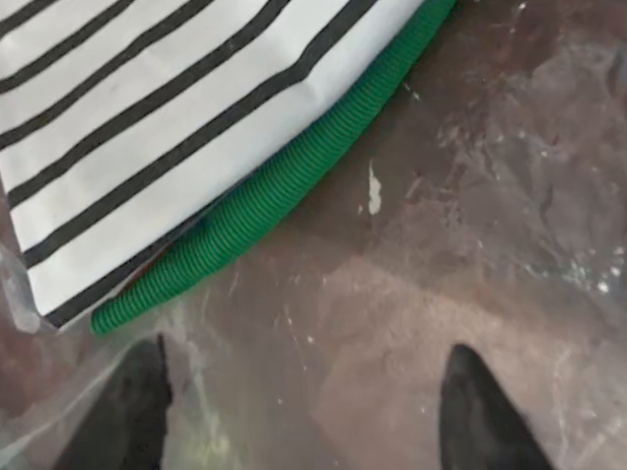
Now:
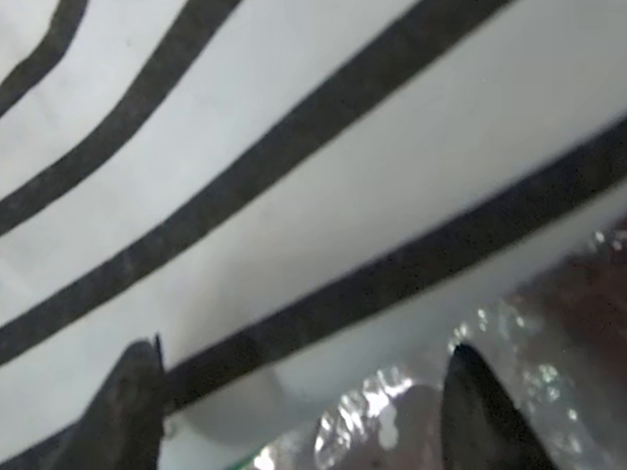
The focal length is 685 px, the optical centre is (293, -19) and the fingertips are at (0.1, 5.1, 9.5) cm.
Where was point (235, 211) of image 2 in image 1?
out of view
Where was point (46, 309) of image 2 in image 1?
[177, 79]
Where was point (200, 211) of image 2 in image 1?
[275, 2]
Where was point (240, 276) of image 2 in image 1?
[292, 32]
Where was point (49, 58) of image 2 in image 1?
out of view
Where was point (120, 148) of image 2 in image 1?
out of view
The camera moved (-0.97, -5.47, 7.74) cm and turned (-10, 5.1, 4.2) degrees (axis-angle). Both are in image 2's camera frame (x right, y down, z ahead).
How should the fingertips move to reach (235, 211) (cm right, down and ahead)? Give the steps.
Same point in image 1: out of view, so can't triangulate
Depth by eye ≈ 9.6 cm
Right of the camera ≈ -0.8 cm
Down from the camera ≈ 3.0 cm
From the fingertips = (right, down, depth) - fingertips = (-0.8, 3.0, 9.6) - (0.1, 5.1, 9.5) = (-0.9, -2.1, 0.1) cm
Between the fingers? no
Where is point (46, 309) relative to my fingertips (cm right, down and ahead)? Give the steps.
Same point in image 1: (177, 79)
Lens distortion: small
Corrected for the turn = (177, 79) rotated by (10, -5.1, -4.2) degrees = (118, -30)
Disparity in y = -30 - 309 = -339 px
Pixels from centre = -30 - (-19) = -11 px
Depth = (focal length · move down - pixels from centre · move ahead) / disparity = (685 · (-5.47) - (-11) · 7.74) / (-339) = (-3746.95 - (-85.14)) / (-339) = -3661.81 / (-339) = 10.8 cm
Right of the camera ≈ -3.9 cm
Down from the camera ≈ 4.8 cm
From the fingertips = (right, down, depth) - fingertips = (-3.9, 4.8, 10.8) - (0.1, 5.1, 9.5) = (-4.0, -0.3, 1.3) cm
Between the fingers? maybe
